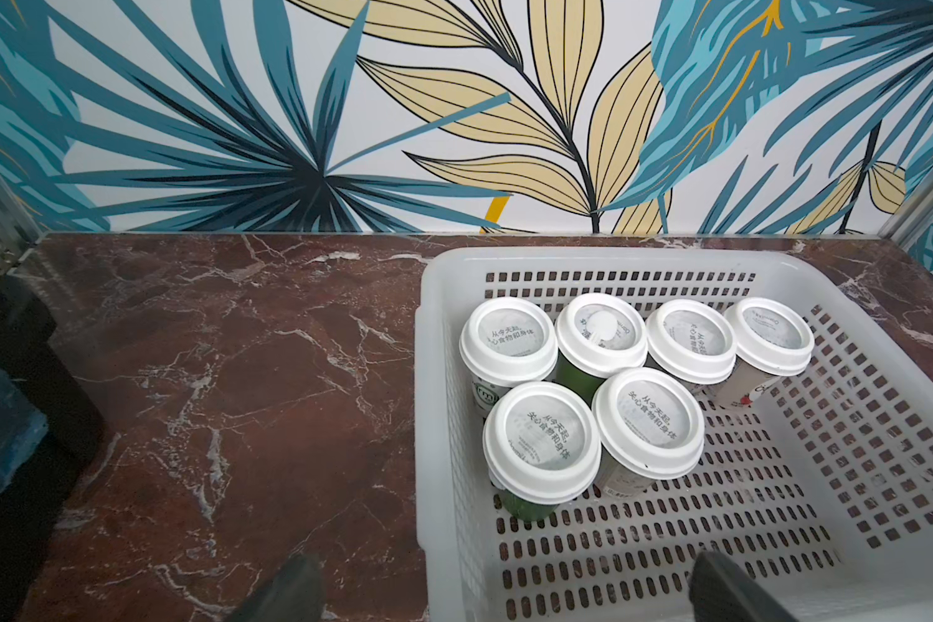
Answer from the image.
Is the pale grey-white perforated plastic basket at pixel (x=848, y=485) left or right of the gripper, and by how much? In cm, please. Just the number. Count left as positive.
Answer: -26.5
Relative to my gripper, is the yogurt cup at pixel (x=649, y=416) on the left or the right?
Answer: right
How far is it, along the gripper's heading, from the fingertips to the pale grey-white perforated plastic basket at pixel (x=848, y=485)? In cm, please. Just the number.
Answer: 17.5
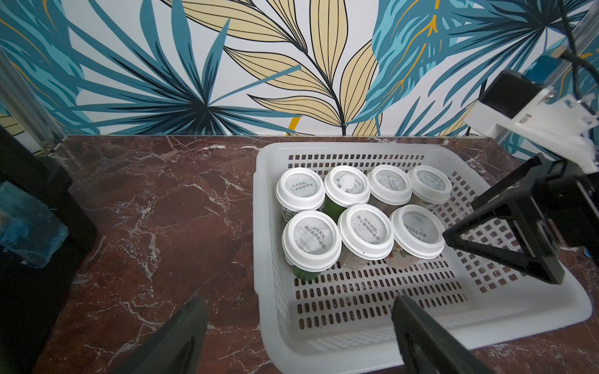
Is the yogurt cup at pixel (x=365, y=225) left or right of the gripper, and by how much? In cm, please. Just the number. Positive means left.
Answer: -8.6
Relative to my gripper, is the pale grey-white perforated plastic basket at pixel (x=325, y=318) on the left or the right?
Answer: right
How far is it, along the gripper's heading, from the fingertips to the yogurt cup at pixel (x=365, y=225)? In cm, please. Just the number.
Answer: 15.9
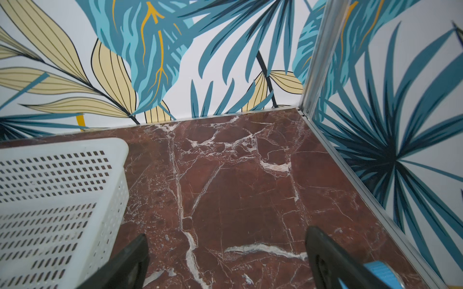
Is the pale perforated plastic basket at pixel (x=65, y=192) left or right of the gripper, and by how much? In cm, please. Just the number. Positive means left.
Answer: 30.0
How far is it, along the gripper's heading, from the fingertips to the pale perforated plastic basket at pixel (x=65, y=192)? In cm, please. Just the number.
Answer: 16.4
